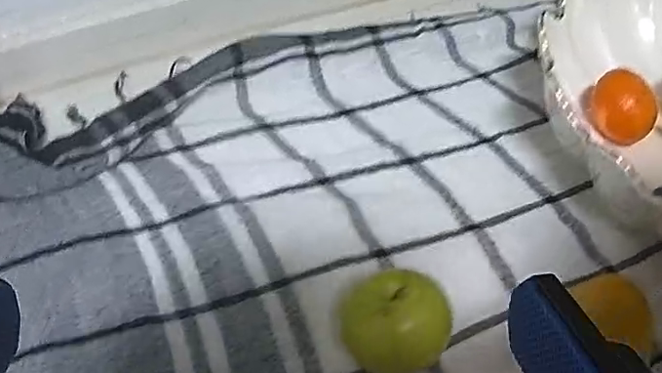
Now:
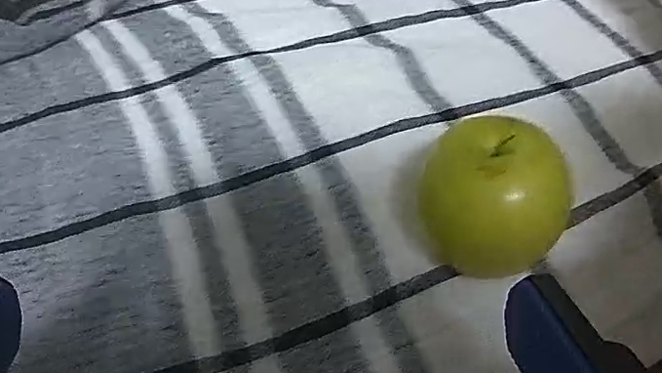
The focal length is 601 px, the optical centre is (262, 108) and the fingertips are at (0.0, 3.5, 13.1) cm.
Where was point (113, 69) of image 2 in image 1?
[128, 208]
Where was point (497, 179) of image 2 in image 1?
[393, 315]
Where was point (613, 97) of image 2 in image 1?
[517, 235]
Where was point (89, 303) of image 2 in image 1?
out of view
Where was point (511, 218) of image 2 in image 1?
[403, 341]
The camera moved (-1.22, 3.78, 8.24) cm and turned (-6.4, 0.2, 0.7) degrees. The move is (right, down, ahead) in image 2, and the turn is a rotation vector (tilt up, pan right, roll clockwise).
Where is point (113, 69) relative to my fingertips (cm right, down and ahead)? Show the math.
Same point in image 1: (128, 208)
Lens distortion: small
Without the rotation = (128, 208) rotated by (6.4, -0.2, -0.7) degrees = (128, 142)
Disparity in y = 142 − 69 = 73 px
Pixels from centre = 142 − 108 = 34 px
Depth = (focal length × move down − pixels from centre × move ahead) / disparity = (601 × 3.78 − 34 × 8.24) / 73 = (2271.78 − 280.16) / 73 = 1991.62 / 73 = 27.3 cm
Right of the camera = (x − centre x) × depth / focal length = (113 − 262) × 27.3 / 601 = -6.8 cm
Down from the camera = (y − centre y) × depth / focal length = (69 − 108) × 27.3 / 601 = -1.8 cm
From the fingertips = (right, down, depth) − fingertips = (-6.8, -1.8, 27.3) − (0.0, 3.5, 13.1) = (-6.8, -5.3, 14.2) cm
Between the fingers? no
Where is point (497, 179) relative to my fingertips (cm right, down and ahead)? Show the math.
Same point in image 1: (393, 315)
Lens distortion: large, but it mostly cancels out here
Without the rotation = (393, 315) rotated by (6.4, -0.2, -0.7) degrees = (389, 241)
Disparity in x = 389 − 497 = -108 px
Pixels from centre = 389 − 262 = 127 px
Depth = (focal length × move right − pixels from centre × move ahead) / disparity = (601 × (-1.22) − 127 × 8.24) / (-108) = (-733.22 − 1046.48) / (-108) = -1779.7 / (-108) = 16.5 cm
Right of the camera ≈ 6.9 cm
Down from the camera ≈ 2.0 cm
From the fingertips = (right, down, depth) − fingertips = (6.9, 2.0, 16.5) − (0.0, 3.5, 13.1) = (6.9, -1.5, 3.4) cm
Between the fingers? no
